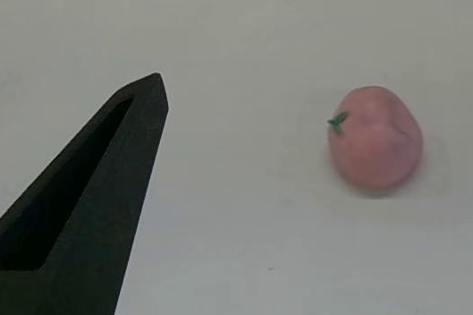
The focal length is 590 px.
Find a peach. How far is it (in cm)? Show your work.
Location: (376, 137)
Edges: (343, 99), (404, 184)
Apparent size = sqrt((404 - 343)**2 + (184 - 99)**2) = 105 px
Actual size ~ 8.3 cm
Depth = focal length * actual size / apparent size = 590 * 8.3 / 105 = 46.6 cm
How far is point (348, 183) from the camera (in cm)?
47.1
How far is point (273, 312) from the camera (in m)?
0.39
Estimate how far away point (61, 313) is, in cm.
8.1
